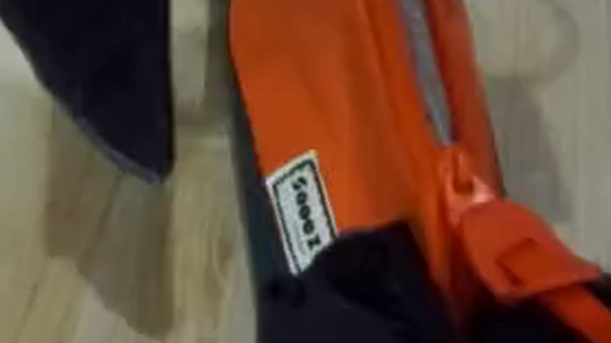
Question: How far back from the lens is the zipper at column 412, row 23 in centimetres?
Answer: 20.0 cm

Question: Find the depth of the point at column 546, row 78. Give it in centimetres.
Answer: 32.6 cm

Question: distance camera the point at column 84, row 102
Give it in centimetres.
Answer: 13.0 cm

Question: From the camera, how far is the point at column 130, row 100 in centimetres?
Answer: 13.3 cm

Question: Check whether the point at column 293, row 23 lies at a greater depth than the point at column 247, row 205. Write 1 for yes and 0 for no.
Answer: 0

